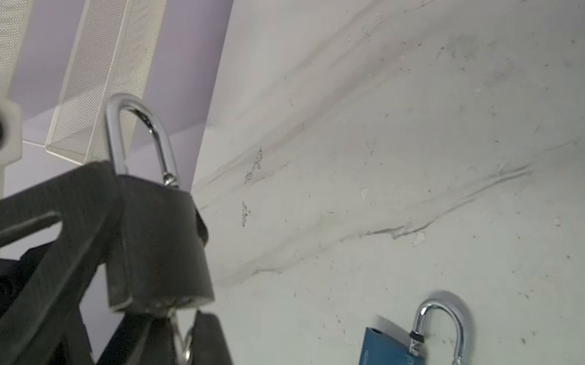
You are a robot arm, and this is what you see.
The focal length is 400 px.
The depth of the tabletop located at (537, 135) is 26.2cm.
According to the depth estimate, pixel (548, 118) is 25.9cm from the camera.
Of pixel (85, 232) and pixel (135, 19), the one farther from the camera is pixel (135, 19).
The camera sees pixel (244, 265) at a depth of 46.3cm.
